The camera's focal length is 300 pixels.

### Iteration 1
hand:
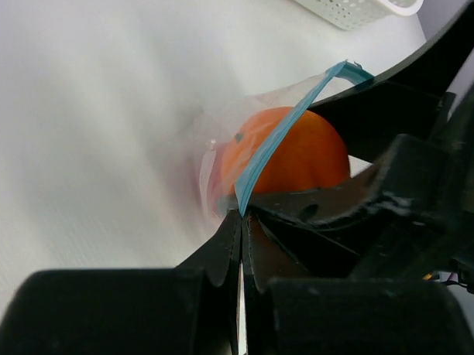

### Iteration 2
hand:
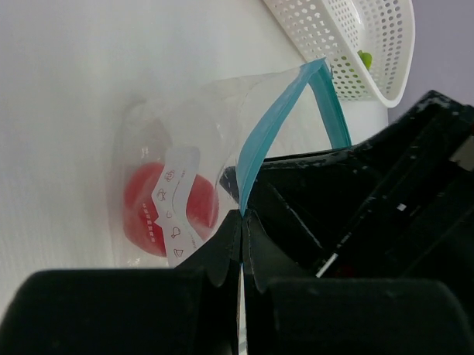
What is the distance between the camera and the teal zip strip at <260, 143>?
15 cm
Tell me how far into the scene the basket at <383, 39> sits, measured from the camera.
54 cm
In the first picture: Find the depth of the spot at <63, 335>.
3 cm
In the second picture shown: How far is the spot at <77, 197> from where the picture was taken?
24 cm
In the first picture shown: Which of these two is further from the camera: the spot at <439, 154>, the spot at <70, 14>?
the spot at <70, 14>
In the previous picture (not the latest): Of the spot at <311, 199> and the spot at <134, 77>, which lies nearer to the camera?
the spot at <311, 199>
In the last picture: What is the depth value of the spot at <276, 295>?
3 cm
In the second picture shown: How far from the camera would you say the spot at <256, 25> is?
38 cm
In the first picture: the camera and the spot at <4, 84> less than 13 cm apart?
no
